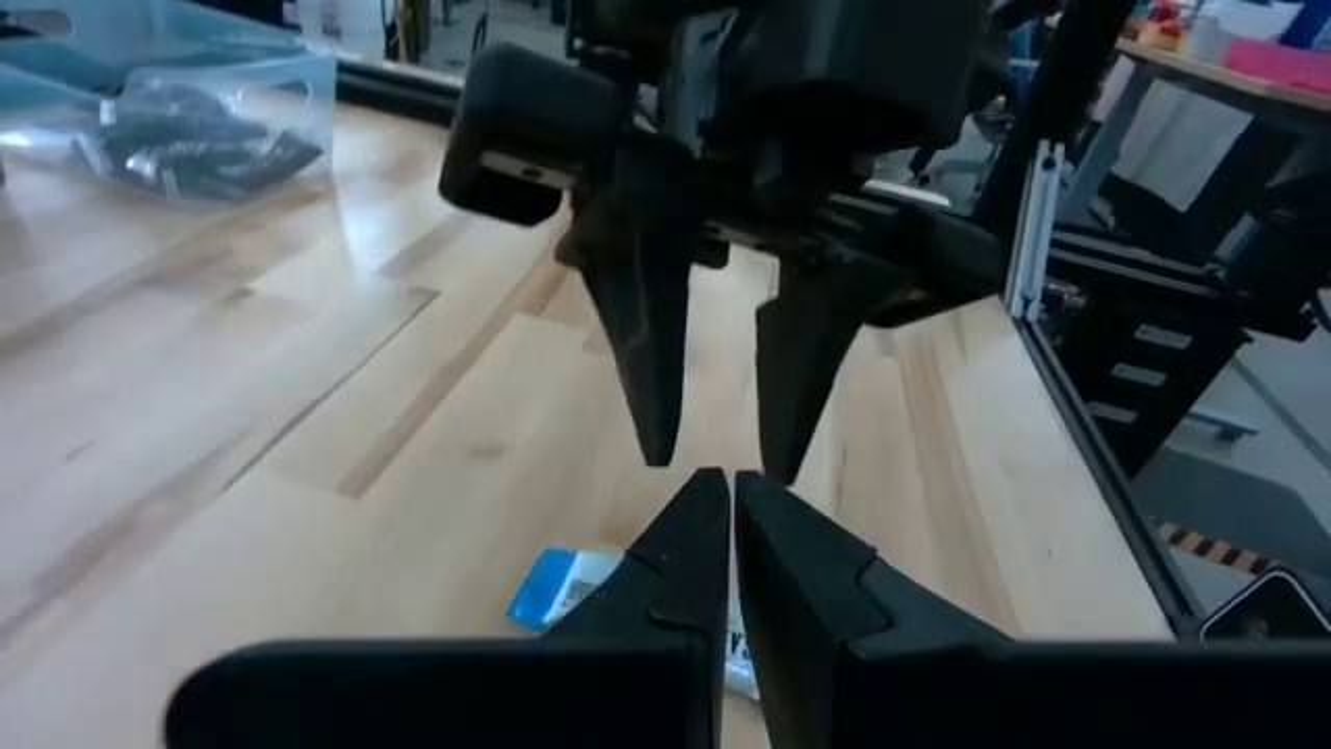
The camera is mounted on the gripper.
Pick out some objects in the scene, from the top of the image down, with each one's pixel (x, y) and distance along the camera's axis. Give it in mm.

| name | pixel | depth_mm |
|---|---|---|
| clear plastic bin | [175, 100] | 397 |
| blue and white tube | [558, 581] | 230 |

